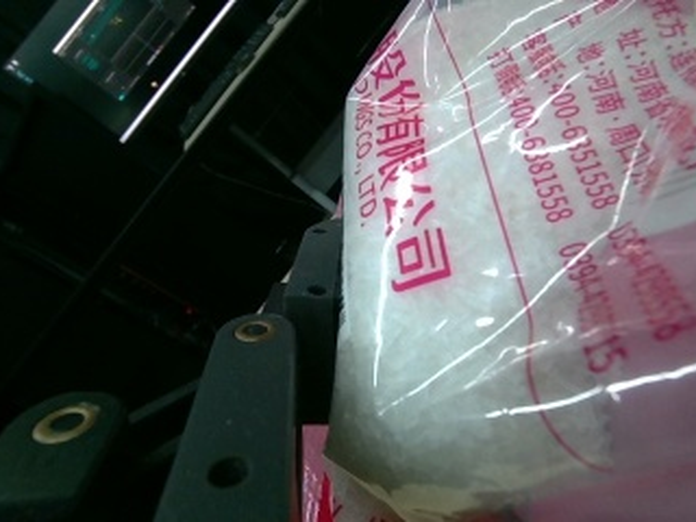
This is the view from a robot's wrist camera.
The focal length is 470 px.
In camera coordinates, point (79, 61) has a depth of 1.32 metres.
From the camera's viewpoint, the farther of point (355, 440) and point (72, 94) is point (72, 94).
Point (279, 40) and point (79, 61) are 0.59 metres apart.
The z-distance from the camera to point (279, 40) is 1.13 metres.
